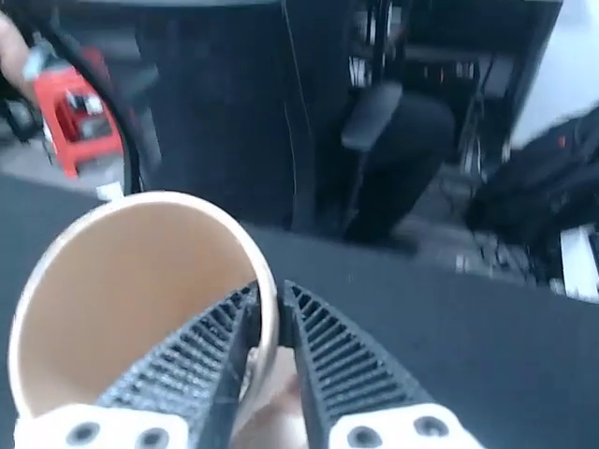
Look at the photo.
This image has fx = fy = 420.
| the cup near x=132, y=291 range from camera | 15.8 cm. |
| point x=195, y=341 range from camera | 9.0 cm. |
| point x=561, y=184 range from camera | 114.8 cm. |
| point x=252, y=88 range from camera | 61.6 cm. |
| point x=343, y=159 range from camera | 85.7 cm. |
